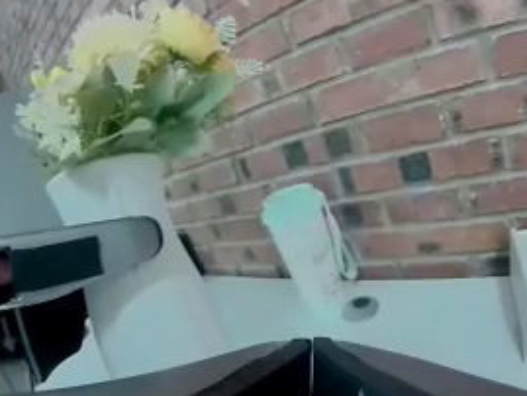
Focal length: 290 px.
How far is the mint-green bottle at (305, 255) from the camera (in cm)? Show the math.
Physical size ≈ 9.5 cm
Endpoints: (284, 266), (342, 237)
Size in pixels = √((342 − 284)² + (266 − 237)²) = 65 px
Distance from the camera = focal length × physical size / size in pixels = 290 × 9.5 / 65 = 42.4 cm
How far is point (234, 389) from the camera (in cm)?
7.0
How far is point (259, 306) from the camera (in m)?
0.51
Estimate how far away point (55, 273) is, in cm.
11.0
